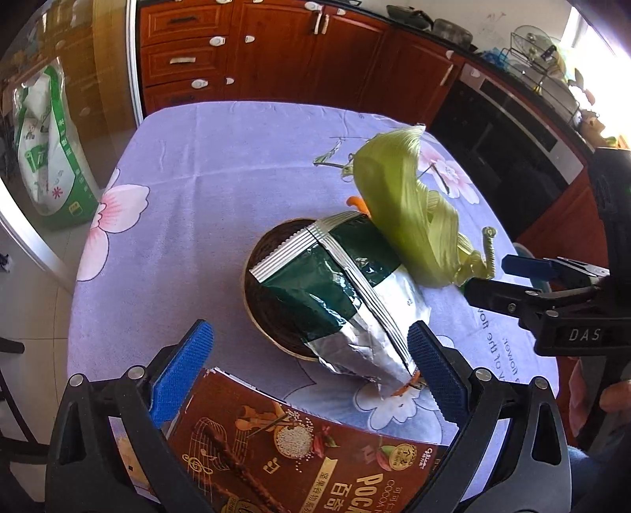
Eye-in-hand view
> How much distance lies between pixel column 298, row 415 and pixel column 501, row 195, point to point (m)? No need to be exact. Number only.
0.89
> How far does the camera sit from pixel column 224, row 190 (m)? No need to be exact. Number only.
0.23
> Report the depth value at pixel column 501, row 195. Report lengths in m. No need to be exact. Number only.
0.62
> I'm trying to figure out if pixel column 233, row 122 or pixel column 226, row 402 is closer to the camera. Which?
pixel column 226, row 402
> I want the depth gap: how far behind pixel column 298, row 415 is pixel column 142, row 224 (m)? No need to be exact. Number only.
0.07
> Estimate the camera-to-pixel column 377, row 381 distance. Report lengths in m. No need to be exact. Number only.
0.14
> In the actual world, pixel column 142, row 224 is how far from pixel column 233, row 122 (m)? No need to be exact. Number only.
0.20
